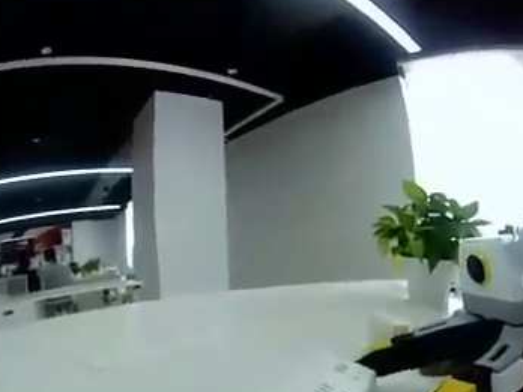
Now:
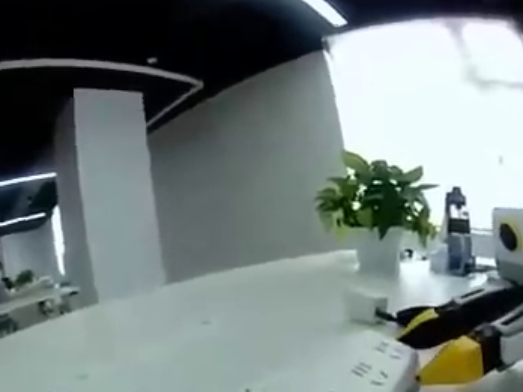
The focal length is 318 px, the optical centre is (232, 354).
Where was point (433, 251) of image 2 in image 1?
hidden
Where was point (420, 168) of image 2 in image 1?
[475, 204]
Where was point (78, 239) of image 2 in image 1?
[148, 235]
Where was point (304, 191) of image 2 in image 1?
[373, 216]
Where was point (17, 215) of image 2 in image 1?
[91, 204]
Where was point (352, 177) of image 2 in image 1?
[409, 208]
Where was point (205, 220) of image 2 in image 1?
[274, 233]
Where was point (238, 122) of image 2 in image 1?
[313, 140]
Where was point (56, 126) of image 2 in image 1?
[135, 124]
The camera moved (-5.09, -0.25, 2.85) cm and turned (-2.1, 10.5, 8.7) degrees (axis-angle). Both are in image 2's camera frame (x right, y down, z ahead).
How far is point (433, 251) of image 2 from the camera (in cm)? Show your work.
Same point in image 1: hidden, so can't triangulate
Depth by eye ≈ 77.3 cm
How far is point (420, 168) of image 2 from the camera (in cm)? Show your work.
Same point in image 1: (475, 204)
Lens distortion: too large to triangulate
Depth by eye ≈ 68.2 cm
